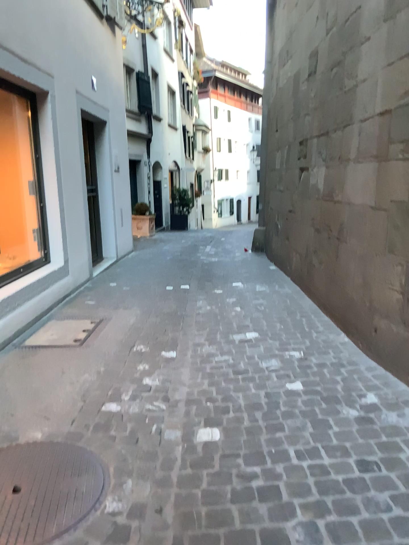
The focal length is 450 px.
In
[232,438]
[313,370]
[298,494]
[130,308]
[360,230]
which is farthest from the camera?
[130,308]

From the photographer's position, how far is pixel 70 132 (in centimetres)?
482

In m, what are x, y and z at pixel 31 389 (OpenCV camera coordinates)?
(-1.04, 0.74, 2.72)

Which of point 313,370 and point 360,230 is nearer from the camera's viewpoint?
point 313,370

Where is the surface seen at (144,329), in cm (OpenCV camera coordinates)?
(-49, 53, 380)

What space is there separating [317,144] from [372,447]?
124 inches

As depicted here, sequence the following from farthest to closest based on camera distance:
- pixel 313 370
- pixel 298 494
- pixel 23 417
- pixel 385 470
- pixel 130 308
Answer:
pixel 130 308, pixel 313 370, pixel 23 417, pixel 385 470, pixel 298 494

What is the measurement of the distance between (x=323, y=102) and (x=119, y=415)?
3356 mm

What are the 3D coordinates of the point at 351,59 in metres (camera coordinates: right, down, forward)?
(1.12, -1.57, 3.42)

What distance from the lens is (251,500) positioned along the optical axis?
1.74 metres

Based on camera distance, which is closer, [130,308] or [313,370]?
[313,370]

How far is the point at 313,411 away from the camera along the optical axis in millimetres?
2352

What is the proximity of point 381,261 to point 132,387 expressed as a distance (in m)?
1.73

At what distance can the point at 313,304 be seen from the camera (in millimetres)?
4395

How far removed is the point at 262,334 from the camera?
11.9ft

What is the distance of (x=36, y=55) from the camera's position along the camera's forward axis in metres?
4.02

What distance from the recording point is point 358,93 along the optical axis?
3.25 meters

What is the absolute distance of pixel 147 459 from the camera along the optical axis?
202cm

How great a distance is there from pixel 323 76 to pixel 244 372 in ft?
9.76

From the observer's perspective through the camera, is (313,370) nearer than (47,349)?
Yes

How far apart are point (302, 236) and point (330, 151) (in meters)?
1.16

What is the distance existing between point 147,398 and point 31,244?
276 cm

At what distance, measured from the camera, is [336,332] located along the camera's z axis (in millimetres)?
3557
